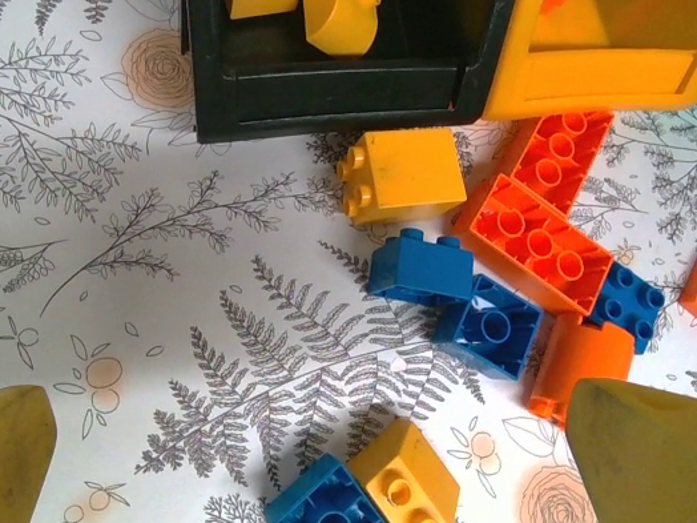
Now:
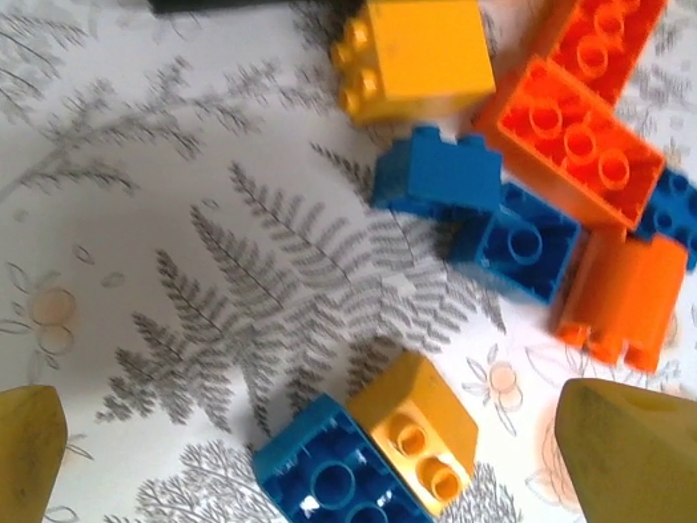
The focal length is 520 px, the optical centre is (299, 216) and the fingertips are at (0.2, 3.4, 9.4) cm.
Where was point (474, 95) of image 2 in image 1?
[450, 204]
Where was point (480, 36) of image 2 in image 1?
[454, 159]
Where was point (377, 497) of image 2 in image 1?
out of view
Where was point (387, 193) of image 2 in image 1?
[381, 282]
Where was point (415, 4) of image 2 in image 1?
[402, 135]
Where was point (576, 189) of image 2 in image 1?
[538, 281]
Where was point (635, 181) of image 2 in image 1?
[588, 275]
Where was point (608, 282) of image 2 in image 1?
[568, 361]
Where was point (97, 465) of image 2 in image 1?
[133, 511]
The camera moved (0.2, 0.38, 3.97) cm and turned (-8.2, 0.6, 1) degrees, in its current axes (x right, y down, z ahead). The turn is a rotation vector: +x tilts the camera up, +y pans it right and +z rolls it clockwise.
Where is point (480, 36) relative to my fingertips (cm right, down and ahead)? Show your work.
Same point in image 1: (454, 159)
Lens distortion: small
Without the rotation = (454, 159) rotated by (8.2, -0.6, -1) degrees = (450, 80)
Parallax in y = 80 - 36 = 44 px
Pixels from centre = 80 - 216 = -136 px
Depth = (focal length * move down - pixels from centre * move ahead) / parallax = (520 * 0.38 - (-136) * 3.97) / 44 = (197.6 - (-539.92)) / 44 = 737.52 / 44 = 16.8 cm
Right of the camera = (x - centre x) * depth / focal length = (480 - 299) * 16.8 / 520 = 5.8 cm
Down from the camera = (y - centre y) * depth / focal length = (36 - 216) * 16.8 / 520 = -5.8 cm
From the fingertips = (right, down, depth) - fingertips = (5.8, -5.8, 16.8) - (0.2, 3.4, 9.4) = (5.6, -9.2, 7.4) cm
If I closed now, would that point be between the fingertips? no
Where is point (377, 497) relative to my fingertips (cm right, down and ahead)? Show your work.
Same point in image 1: out of view, so can't triangulate
Depth by eye ≈ 15.0 cm
Right of the camera = (x - centre x) * depth / focal length = (377 - 299) * 15.0 / 520 = 2.2 cm
Down from the camera = (y - centre y) * depth / focal length = (497 - 216) * 15.0 / 520 = 8.1 cm
From the fingertips = (right, down, depth) - fingertips = (2.2, 8.1, 15.0) - (0.2, 3.4, 9.4) = (2.0, 4.7, 5.6) cm
If I closed now, would that point be between the fingertips? no
